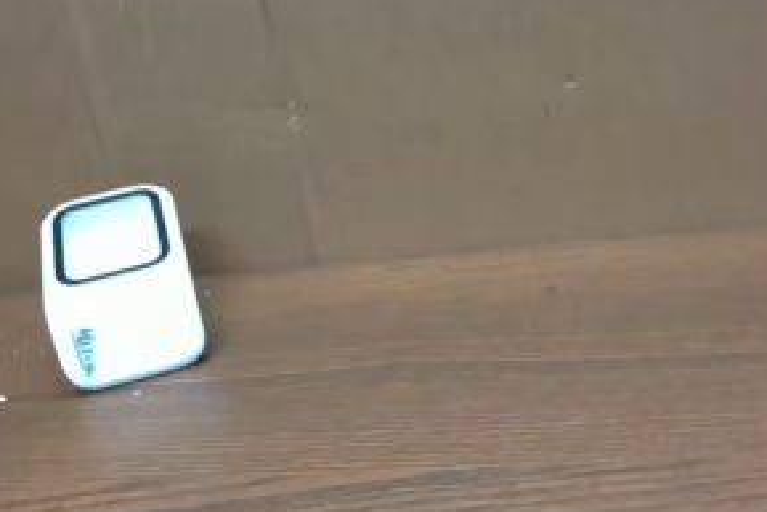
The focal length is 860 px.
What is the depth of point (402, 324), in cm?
55.3
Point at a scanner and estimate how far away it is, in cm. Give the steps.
Pixel: (120, 285)
Edge pixels: (44, 305), (188, 269)
Size in pixels = sqrt((188 - 44)^2 + (305 - 269)^2) = 148 px
True size ≈ 8.9 cm
Distance = focal length * true size / size in pixels = 860 * 8.9 / 148 = 51.7 cm
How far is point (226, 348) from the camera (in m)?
0.565
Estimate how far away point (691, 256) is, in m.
0.577
